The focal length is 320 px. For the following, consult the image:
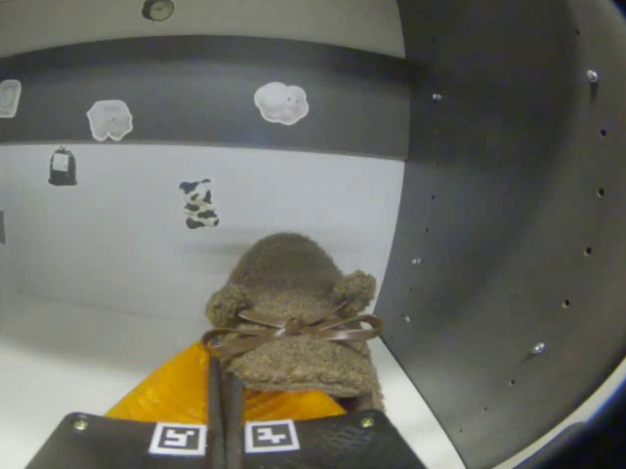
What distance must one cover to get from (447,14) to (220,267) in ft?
1.164

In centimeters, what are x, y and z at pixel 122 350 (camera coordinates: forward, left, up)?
(24.0, 17.1, -13.4)

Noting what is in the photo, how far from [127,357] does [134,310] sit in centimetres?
7.6

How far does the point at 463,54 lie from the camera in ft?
0.642

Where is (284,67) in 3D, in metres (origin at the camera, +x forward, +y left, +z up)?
(0.257, 0.017, 0.178)

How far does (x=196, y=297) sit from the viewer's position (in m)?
0.308

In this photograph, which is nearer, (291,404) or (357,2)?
(291,404)

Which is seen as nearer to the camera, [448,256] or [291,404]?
[291,404]

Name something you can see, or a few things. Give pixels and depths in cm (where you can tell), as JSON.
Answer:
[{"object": "fuzzy brown slipper", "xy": [294, 317]}, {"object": "white cabinet shelf", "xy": [6, 366], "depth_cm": 15.3}]

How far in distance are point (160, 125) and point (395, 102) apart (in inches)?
9.39

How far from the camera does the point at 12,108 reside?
0.186 m

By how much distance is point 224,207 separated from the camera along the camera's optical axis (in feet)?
0.937

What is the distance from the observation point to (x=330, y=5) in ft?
0.810

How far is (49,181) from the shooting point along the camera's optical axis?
0.228m

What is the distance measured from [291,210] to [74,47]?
300 millimetres

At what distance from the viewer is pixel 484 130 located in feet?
0.649

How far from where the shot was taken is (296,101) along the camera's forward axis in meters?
0.271
